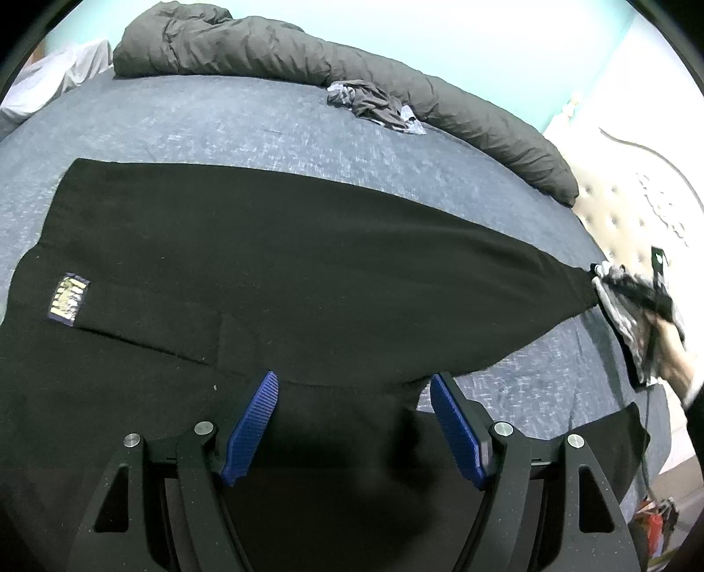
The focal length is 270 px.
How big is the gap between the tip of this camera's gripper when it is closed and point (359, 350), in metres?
0.043

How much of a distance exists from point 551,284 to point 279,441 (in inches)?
18.43

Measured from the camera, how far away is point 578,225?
761mm

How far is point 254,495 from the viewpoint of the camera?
101 millimetres

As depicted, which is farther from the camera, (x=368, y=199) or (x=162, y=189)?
(x=368, y=199)

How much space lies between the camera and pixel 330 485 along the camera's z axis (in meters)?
0.116

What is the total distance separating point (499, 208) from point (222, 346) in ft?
1.907

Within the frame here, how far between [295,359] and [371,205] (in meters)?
0.183

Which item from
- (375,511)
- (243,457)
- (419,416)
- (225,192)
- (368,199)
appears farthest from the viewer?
(368,199)

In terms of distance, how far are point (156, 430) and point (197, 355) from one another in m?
0.049

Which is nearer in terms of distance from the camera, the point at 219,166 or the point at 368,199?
the point at 219,166

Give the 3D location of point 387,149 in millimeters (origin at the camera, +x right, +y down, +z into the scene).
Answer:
(64, -271, 431)

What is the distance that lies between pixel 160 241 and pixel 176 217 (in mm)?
27

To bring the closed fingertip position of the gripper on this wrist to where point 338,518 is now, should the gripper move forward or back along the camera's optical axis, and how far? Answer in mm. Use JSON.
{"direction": "back", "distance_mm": 25}

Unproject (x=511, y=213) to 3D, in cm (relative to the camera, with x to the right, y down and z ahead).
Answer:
(36.3, -19.8, 52.0)

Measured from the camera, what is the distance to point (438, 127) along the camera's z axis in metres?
0.663

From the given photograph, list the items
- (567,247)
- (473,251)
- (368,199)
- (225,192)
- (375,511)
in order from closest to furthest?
(375,511)
(225,192)
(368,199)
(473,251)
(567,247)

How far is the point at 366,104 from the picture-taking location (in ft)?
1.552

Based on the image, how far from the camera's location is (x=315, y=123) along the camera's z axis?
386 millimetres

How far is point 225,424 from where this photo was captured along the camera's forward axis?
0.073 m

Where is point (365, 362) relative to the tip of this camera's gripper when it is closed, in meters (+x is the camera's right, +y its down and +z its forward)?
(0.009, 0.005, 0.039)

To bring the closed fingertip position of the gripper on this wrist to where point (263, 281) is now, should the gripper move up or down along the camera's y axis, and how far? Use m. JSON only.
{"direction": "up", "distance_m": 0.047}

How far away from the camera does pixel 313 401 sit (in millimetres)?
141

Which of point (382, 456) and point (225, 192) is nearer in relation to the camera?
point (382, 456)

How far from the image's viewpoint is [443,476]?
13.4cm

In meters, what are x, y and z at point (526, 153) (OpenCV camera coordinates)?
(0.604, -0.508, 0.696)

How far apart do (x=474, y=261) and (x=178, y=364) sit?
1.010 feet
